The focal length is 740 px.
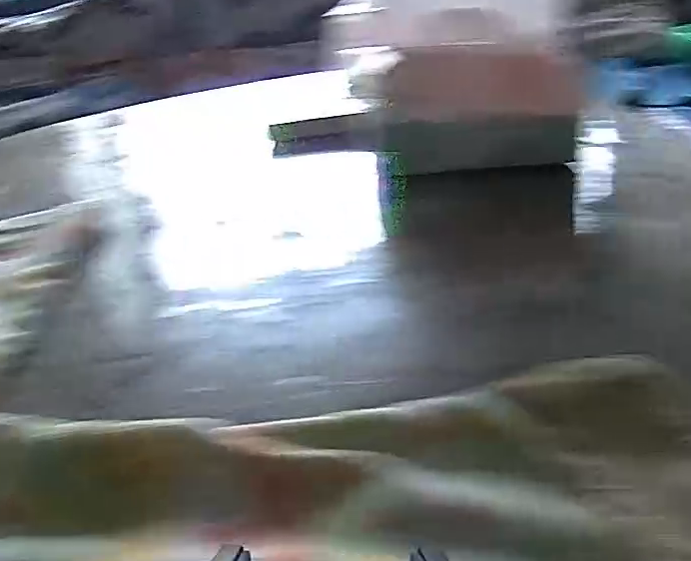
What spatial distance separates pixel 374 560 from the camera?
0.169 m

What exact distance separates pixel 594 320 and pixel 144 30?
176.4 centimetres

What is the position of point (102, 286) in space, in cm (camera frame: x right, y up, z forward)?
(-10.5, -0.1, 31.2)

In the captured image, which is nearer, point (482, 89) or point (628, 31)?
point (482, 89)

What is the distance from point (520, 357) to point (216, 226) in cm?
17.2

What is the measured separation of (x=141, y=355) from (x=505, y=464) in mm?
138

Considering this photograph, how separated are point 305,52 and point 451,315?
1.670 m

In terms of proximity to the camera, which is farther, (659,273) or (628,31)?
(628,31)

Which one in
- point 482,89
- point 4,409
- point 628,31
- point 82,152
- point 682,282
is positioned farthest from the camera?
point 628,31

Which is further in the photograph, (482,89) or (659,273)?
(482,89)

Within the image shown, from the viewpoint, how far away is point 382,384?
234 mm

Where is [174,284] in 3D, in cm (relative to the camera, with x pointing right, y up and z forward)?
(-7.1, -0.1, 30.6)

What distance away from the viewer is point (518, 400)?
8.34 inches

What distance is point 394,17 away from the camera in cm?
38.2

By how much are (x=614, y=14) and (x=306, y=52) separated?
0.820 metres

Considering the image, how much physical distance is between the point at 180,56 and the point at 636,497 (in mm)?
1815

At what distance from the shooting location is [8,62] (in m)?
1.748

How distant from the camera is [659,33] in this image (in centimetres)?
174.1

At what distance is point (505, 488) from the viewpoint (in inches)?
7.38

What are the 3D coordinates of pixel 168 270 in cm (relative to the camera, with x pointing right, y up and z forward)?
(-7.7, 0.6, 31.9)

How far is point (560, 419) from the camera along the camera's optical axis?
0.671 ft

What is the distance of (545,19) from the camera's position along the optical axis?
0.386 m

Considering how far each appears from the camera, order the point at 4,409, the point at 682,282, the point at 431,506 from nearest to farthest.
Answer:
the point at 431,506, the point at 4,409, the point at 682,282
